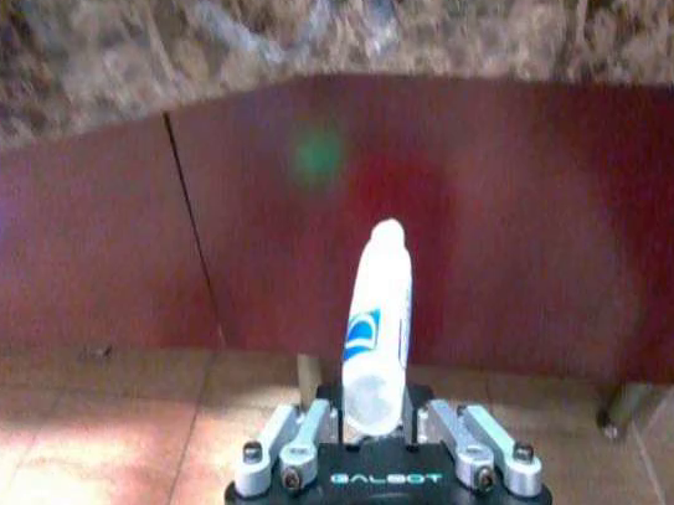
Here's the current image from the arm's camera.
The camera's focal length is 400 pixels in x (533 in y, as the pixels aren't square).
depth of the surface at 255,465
Approximately 121 mm
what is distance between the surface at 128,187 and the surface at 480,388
Approximately 707 mm
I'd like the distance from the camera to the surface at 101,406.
Approximately 828 mm
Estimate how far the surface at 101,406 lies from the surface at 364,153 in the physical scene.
Approximately 705 mm
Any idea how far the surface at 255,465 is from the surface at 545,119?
Approximately 414 mm
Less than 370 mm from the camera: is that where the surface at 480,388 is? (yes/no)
No
